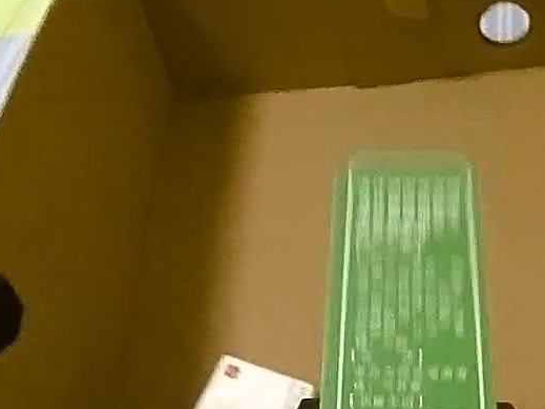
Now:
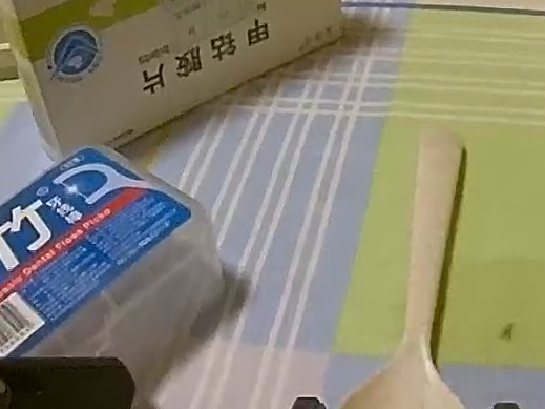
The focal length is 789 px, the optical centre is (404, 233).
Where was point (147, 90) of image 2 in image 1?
out of view
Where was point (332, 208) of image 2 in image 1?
out of view
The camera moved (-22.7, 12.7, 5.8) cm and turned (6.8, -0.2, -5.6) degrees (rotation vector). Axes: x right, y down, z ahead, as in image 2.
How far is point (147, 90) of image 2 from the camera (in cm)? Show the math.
In image 1: out of view, so can't triangulate
Depth ≈ 25.3 cm
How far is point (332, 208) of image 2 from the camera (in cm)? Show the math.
In image 1: out of view, so can't triangulate
Depth ≈ 23.6 cm
